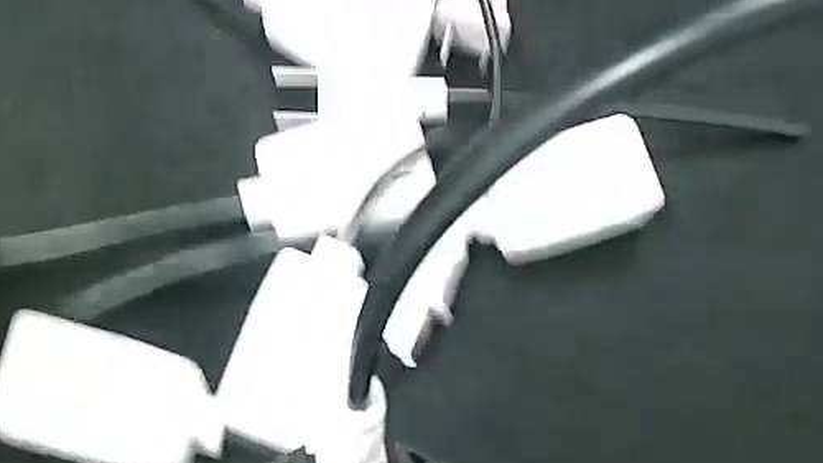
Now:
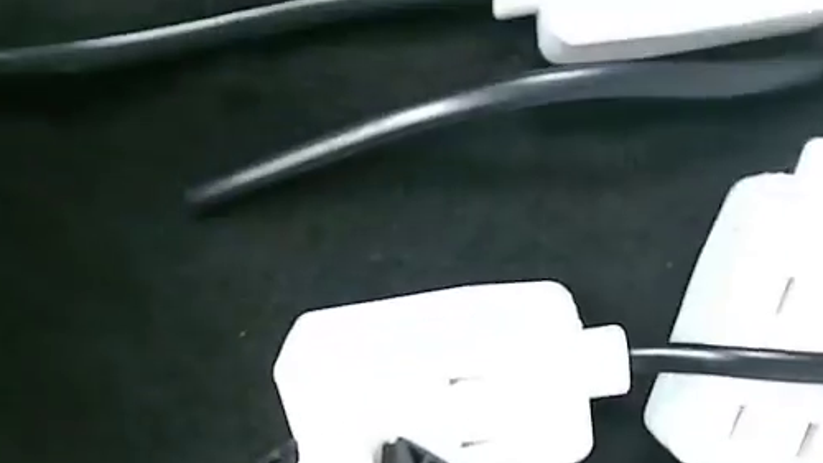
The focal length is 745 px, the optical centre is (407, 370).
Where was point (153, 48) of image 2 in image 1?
[74, 257]
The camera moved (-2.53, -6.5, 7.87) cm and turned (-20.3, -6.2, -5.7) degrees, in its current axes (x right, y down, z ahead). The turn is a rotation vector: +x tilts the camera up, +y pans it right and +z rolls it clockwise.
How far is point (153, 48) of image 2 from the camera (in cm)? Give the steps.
In image 1: (74, 257)
Lens distortion: small
With the camera's turn undone = (74, 257) rotated by (20.3, 6.2, 5.7) degrees = (158, -63)
Shift in y = -63 - 48 = -111 px
Pixels from centre = -63 - 370 = -433 px
Depth = (focal length * move down - pixels from centre * move ahead) / shift = (745 * (-6.5) - (-433) * 7.87) / (-111) = (-4842.5 - (-3407.71)) / (-111) = -1434.79 / (-111) = 12.9 cm
